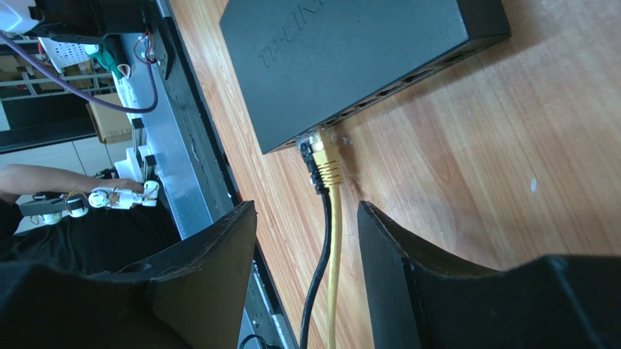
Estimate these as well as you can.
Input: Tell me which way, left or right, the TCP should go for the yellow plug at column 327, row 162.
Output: Right.
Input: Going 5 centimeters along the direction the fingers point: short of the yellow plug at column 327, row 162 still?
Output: No.
